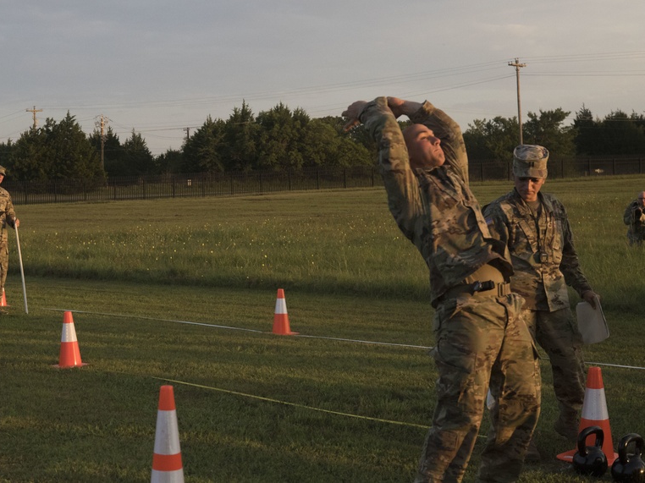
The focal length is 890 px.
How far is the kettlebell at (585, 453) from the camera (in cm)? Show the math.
Edges: (591, 426), (591, 476)
Actual size ≈ 30.9 cm
Size in pixels = 476 - 426 = 50 px
Distance = focal length · actual size / size in pixels = 890 · 30.9 / 50 = 550.0 cm
